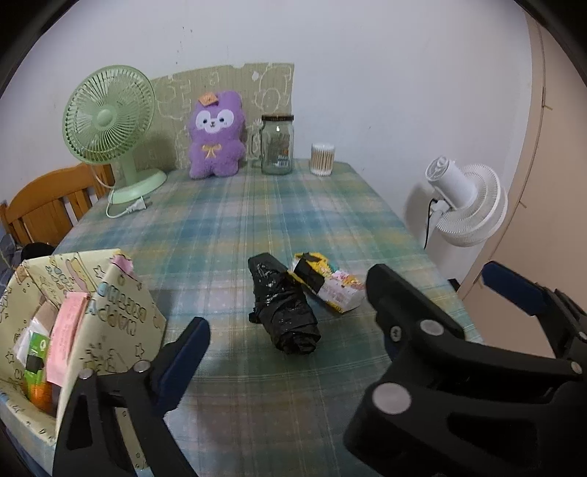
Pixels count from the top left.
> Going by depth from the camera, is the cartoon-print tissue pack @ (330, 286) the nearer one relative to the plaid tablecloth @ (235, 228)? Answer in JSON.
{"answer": true}
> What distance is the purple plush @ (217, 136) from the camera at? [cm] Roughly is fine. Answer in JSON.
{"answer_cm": 43}
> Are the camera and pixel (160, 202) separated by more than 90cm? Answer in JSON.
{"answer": false}
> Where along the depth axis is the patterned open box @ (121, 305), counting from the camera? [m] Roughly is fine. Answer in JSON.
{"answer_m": 0.12}
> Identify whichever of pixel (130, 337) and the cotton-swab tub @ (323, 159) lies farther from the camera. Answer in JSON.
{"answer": "cotton-swab tub @ (323, 159)"}
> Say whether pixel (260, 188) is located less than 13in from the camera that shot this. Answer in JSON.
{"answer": false}
